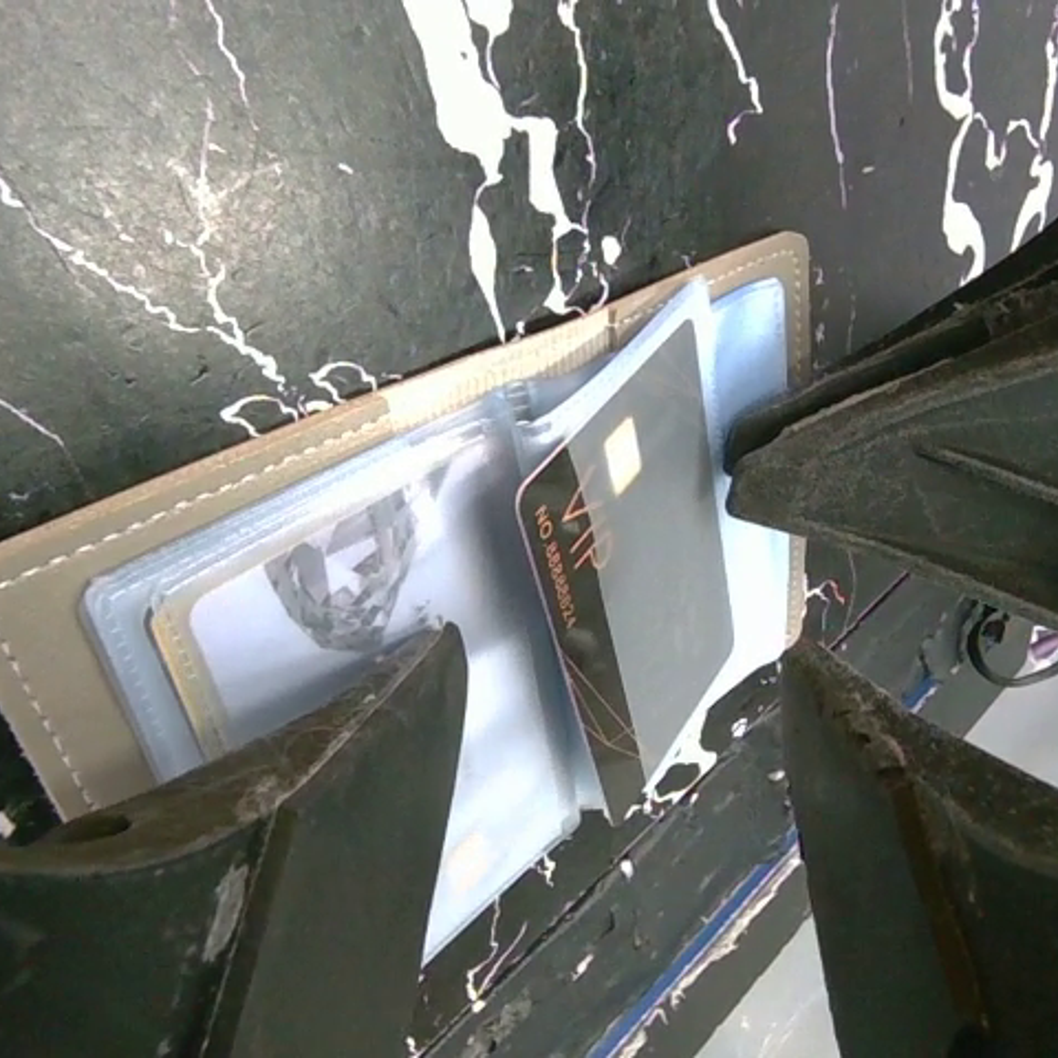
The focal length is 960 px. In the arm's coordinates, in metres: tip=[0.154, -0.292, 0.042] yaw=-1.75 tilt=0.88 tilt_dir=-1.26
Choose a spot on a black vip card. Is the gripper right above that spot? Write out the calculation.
Black vip card: pixel (616, 501)
Where the gripper would land: (558, 620)
Offset right in the picture ≈ 0.017 m
Offset up in the picture ≈ 0.014 m
Picture right, in the arm's axes = (cos(yaw), sin(yaw)) = (cos(-1.75), sin(-1.75)) = (-0.178, -0.984)
Picture up, in the arm's axes = (-sin(yaw), cos(yaw)) = (0.984, -0.178)
Move = offset right * picture right + offset up * picture up = 0.017 * (-0.178, -0.984) + 0.014 * (0.984, -0.178) = (0.011, -0.019) m
New position = tip + move = (0.154, -0.292) + (0.011, -0.019) = (0.165, -0.311) m
Distance to move = sqrt(0.011^2 + (-0.019)^2) = 0.022 m
Lined up (within 0.02 m)? 0.022 >= 0.02, so no
